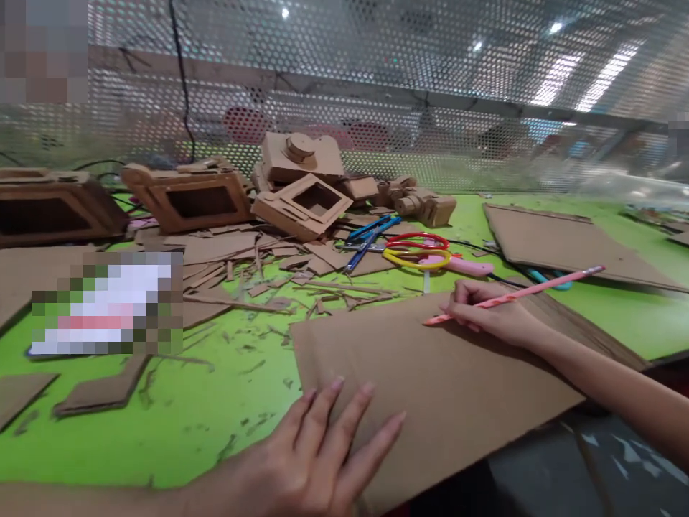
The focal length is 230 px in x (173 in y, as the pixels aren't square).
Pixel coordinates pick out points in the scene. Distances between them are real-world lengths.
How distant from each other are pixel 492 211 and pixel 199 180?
2.121 feet

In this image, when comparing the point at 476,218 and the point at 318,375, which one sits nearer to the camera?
the point at 318,375

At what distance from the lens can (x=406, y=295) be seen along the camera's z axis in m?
0.305

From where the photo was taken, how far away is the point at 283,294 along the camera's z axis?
1.012 ft

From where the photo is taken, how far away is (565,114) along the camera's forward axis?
1.710 ft

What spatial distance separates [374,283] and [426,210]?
265 mm

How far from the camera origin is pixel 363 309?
28.5cm

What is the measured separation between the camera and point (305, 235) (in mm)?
378

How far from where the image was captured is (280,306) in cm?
28.9

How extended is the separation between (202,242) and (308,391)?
320 mm

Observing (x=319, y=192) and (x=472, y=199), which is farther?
(x=472, y=199)

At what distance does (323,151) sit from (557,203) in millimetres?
763

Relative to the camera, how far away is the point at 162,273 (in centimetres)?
32.8

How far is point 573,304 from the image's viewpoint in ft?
1.125

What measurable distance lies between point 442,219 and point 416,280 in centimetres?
23.4

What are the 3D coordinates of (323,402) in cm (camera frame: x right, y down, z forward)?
(-1.5, 14.8, 17.8)

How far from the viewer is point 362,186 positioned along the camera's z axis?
483mm

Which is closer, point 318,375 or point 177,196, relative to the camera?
point 318,375

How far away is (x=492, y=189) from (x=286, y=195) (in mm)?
731

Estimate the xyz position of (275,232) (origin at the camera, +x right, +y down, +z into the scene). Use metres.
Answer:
(-0.115, -0.058, 0.409)

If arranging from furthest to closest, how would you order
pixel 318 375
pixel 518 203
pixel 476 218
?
1. pixel 518 203
2. pixel 476 218
3. pixel 318 375

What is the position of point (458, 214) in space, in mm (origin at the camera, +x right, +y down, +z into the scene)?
(292, -149, 558)

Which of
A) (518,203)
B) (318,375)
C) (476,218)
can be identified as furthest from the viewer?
(518,203)
